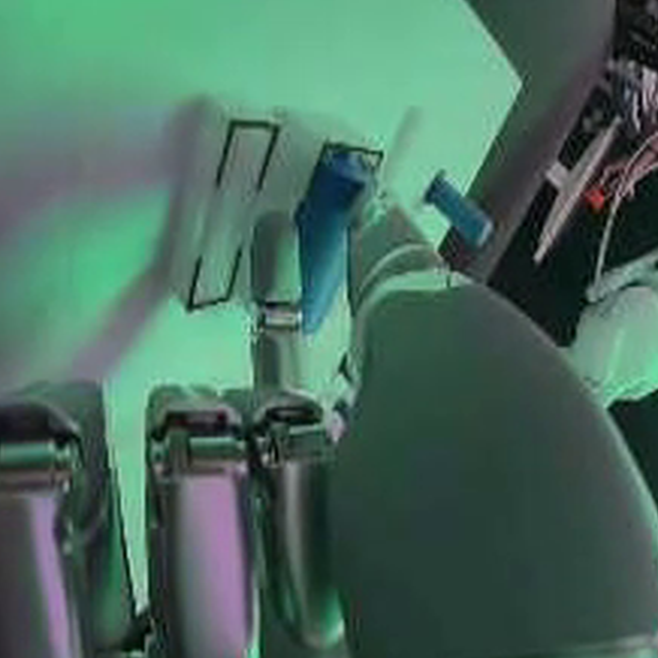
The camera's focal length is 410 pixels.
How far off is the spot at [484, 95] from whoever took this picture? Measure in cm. It's roughly 23.9 centimeters from the lens.
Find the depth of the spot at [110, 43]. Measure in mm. Depth: 76 millimeters.
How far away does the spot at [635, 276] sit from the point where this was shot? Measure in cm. Somewhere near 34.9 centimeters.
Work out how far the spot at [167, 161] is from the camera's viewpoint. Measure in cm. Its depth is about 10.6 centimeters.
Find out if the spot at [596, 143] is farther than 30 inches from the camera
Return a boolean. True
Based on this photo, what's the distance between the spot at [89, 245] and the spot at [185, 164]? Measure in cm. Looks like 3.3 centimeters.
